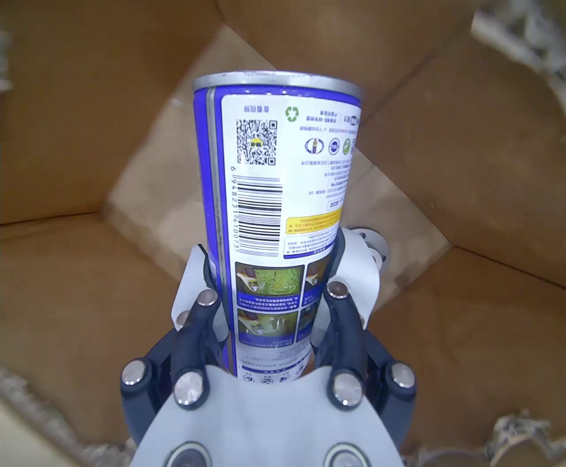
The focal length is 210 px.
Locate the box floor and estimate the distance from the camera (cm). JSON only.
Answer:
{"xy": [145, 199], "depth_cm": 22.6}

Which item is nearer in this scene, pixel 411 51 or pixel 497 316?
pixel 411 51

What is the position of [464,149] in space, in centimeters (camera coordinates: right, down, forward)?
(8.6, -3.8, 9.5)

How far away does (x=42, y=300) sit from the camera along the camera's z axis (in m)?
0.131

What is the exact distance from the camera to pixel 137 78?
15.5cm

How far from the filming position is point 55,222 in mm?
178

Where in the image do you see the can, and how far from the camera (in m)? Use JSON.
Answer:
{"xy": [273, 185], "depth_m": 0.073}

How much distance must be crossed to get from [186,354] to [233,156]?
0.065 m

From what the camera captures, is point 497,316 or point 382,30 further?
point 497,316

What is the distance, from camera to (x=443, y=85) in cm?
7.6

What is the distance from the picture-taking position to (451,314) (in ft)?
0.508

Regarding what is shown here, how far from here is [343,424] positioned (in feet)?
0.197

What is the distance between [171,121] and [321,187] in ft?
0.649

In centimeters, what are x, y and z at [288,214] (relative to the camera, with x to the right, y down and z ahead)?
(0.4, -0.6, 7.8)

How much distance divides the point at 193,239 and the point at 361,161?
0.188 meters

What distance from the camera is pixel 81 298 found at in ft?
0.499

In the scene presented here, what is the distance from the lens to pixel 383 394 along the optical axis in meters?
0.066

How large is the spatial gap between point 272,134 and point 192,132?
0.587ft

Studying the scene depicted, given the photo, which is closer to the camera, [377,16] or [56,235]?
[377,16]
